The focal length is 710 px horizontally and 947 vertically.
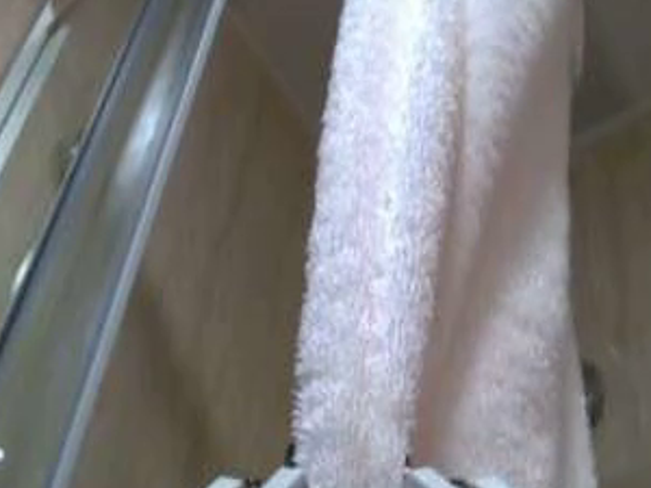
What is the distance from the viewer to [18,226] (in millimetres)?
905

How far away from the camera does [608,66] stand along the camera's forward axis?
1.291m

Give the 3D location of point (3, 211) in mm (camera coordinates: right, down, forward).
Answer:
(-417, -32, 893)

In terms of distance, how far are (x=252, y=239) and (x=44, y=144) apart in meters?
0.444

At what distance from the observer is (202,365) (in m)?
1.152

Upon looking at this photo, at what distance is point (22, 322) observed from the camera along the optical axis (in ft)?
1.620

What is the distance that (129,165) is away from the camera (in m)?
0.546

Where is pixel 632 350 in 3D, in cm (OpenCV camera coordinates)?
(49.5, 12.7, 114.5)

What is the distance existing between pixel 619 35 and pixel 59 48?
946 mm

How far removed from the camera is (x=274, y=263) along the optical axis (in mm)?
1348

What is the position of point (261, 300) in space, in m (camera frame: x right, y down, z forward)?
(-0.120, 0.076, 1.297)

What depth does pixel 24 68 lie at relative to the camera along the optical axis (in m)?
0.994

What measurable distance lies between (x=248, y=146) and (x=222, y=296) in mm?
266

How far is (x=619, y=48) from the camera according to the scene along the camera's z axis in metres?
1.267

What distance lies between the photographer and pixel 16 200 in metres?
0.911

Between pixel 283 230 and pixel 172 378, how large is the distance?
1.229ft
